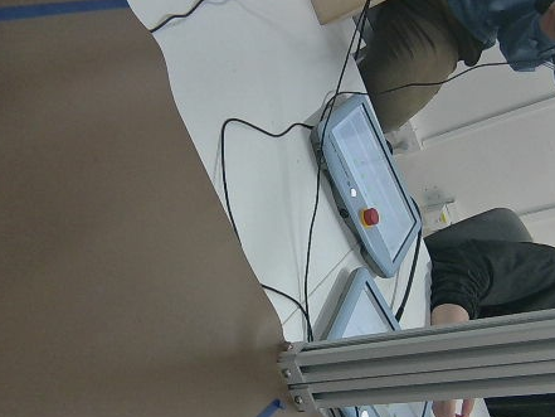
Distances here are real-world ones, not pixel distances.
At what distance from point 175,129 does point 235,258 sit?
13.5 cm

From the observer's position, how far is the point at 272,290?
780 millimetres

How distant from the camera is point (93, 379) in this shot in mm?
418

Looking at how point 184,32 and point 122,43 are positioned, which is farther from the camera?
point 184,32

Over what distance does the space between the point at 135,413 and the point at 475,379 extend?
27.5 cm

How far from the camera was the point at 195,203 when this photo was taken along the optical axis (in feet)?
1.793

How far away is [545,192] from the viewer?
90.49 inches

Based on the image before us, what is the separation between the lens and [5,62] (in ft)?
1.406

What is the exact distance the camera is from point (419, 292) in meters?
1.164

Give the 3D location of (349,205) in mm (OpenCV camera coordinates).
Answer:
(118, -4, 955)

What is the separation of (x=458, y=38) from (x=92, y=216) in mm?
1189

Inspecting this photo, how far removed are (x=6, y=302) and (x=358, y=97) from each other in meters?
0.806

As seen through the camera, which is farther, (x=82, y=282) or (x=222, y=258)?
(x=222, y=258)

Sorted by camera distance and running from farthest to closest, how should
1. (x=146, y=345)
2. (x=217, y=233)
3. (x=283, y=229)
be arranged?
(x=283, y=229)
(x=217, y=233)
(x=146, y=345)

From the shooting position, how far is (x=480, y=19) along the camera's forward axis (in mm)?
1363

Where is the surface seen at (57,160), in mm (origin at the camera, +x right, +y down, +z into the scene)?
(-162, -35, 441)

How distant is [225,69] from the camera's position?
824 mm

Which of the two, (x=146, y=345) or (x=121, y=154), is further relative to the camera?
(x=121, y=154)

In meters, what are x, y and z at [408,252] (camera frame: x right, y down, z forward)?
(0.264, 0.089, 1.164)

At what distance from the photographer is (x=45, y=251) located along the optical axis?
1.359 ft

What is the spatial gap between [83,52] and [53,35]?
27 mm

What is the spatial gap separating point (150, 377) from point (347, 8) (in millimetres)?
815

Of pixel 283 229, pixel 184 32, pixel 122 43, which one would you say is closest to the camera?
pixel 122 43
